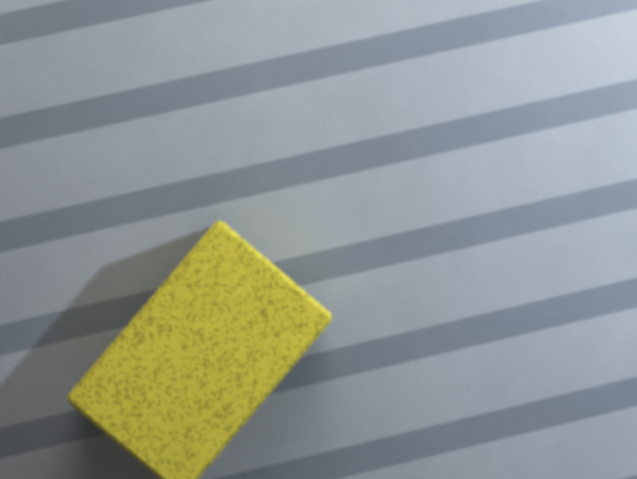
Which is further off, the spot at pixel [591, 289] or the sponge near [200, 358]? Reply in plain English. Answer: When the spot at pixel [591, 289] and the sponge near [200, 358] are compared by camera distance, the farther is the spot at pixel [591, 289].
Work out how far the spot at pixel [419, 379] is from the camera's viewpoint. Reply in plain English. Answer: In camera coordinates, the spot at pixel [419, 379] has a depth of 41.6 cm.
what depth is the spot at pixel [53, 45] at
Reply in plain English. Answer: The camera depth at the spot at pixel [53, 45] is 39.6 cm.
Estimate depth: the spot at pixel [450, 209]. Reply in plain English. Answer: Relative to the camera, the spot at pixel [450, 209] sits at a depth of 41.8 cm.
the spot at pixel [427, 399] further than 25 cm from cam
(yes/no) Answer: yes
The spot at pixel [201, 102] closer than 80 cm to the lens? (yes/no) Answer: yes
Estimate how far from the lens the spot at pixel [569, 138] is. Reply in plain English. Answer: The range from the camera to the spot at pixel [569, 138] is 42.4 cm.
